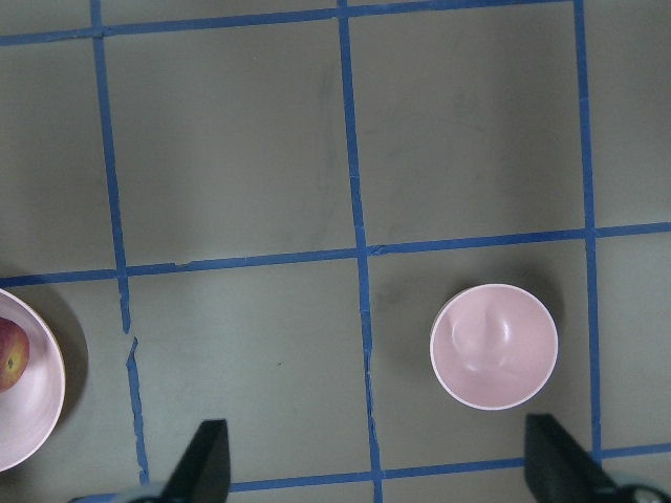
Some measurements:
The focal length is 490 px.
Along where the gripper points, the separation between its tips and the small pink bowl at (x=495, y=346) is 34.0 cm.
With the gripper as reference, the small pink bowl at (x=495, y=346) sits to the right.
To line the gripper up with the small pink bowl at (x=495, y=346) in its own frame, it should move 14.8 cm right and 7.4 cm down.
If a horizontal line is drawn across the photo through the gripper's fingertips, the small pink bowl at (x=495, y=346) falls above it.
